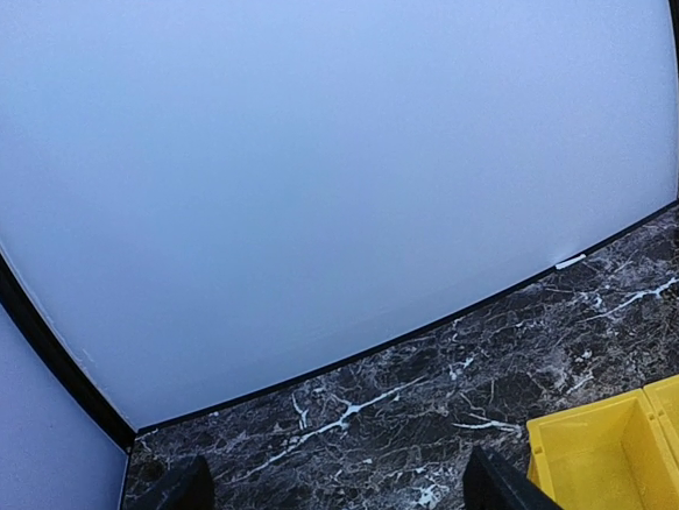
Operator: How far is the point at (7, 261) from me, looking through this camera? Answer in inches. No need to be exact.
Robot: 17
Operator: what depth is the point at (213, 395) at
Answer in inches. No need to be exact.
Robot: 23
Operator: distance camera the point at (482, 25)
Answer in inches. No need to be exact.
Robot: 17
